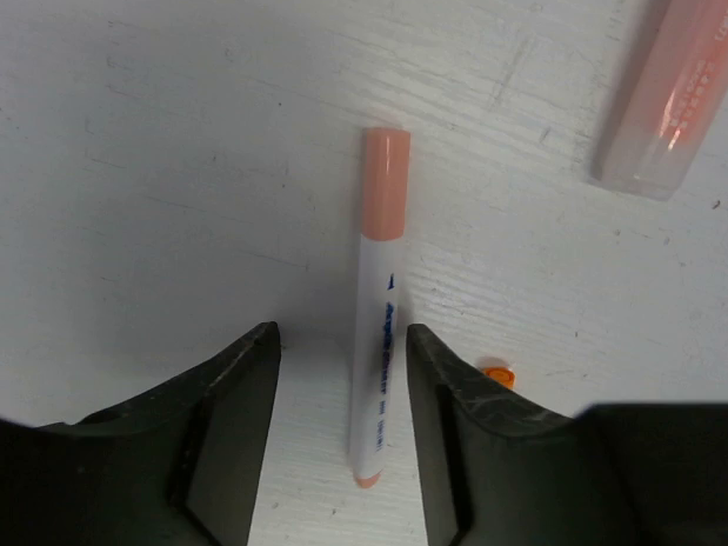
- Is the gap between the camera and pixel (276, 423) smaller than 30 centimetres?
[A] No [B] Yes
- [B] Yes
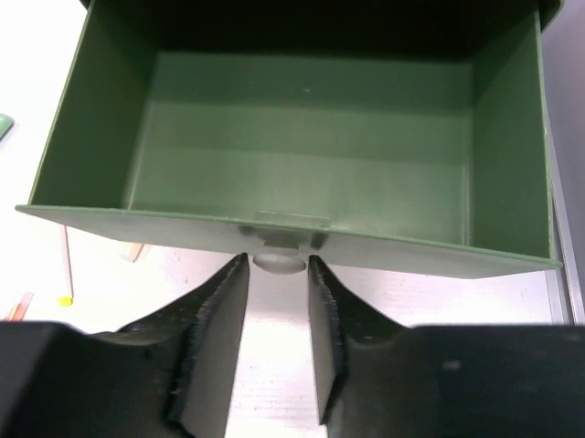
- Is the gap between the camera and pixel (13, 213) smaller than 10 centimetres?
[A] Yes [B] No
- [B] No
